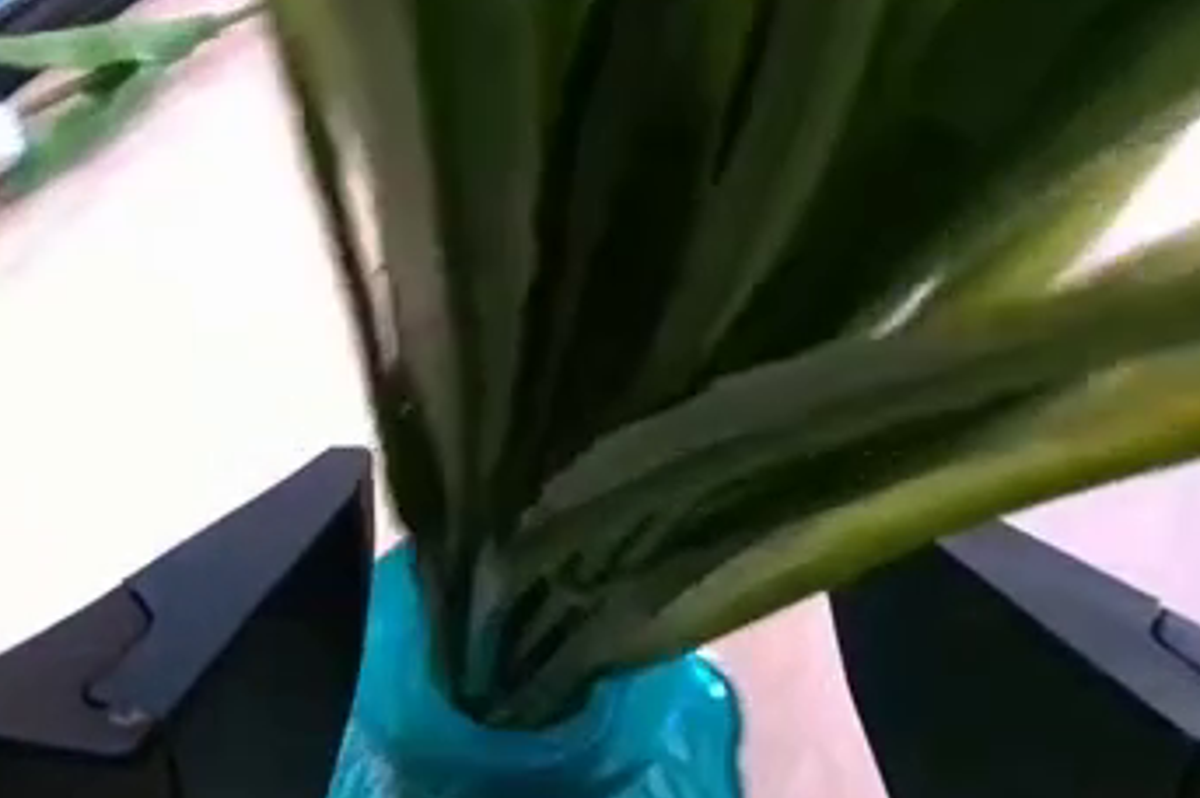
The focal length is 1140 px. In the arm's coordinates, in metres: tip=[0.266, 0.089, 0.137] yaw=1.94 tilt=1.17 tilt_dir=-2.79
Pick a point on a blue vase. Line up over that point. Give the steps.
Blue vase: pixel (526, 754)
Going straight down, the gripper lands: below the picture
Error right in the picture ≈ -0.006 m
Error up in the picture ≈ -0.020 m (measured parallel to the ground, though from here the point appears above the landing spot)
Picture right, in the arm's axes = (cos(yaw), sin(yaw)) = (cos(1.94), sin(1.94)) = (-0.361, 0.933)
Picture up, in the arm's axes = (-sin(yaw), cos(yaw)) = (-0.933, -0.361)
Move = error right · picture right + error up · picture up = -0.006 · (-0.361, 0.933) + (-0.020) · (-0.933, -0.361) = (0.021, 0.002) m
Target = tip + move = (0.266, 0.089) + (0.021, 0.002) = (0.287, 0.091) m
Length of the move = √(0.021² + 0.002²) = 0.021 m
Already lined up (within 0.02 m)? 0.021 ≥ 0.02, so no
